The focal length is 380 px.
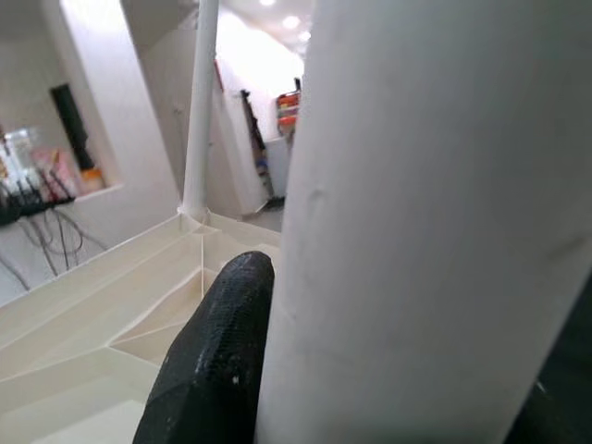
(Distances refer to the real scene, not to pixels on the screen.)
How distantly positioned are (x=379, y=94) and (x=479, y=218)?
21 mm

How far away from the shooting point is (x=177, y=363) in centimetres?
6.2

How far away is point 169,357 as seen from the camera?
0.065 m

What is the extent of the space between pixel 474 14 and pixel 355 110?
0.018m

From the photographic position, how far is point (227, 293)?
72 mm

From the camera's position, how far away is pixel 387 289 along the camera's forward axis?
0.180 ft

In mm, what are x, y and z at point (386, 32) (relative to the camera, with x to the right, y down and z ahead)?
(12, -24, 48)

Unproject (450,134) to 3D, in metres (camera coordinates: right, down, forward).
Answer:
(0.020, -0.011, 0.048)

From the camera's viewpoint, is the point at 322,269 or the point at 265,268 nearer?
the point at 322,269

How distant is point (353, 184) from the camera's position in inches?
2.08

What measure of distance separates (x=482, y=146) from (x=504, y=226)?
0.037ft

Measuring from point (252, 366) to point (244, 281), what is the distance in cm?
1.7

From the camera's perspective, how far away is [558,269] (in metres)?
0.053

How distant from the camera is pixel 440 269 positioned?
53mm

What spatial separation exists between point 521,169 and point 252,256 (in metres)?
0.057

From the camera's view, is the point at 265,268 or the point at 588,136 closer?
the point at 588,136

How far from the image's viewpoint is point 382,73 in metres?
0.049

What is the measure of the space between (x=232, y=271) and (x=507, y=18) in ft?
0.206

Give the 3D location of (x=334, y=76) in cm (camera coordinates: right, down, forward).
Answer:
(0.5, -1.9, 5.2)

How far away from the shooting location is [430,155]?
1.93 inches
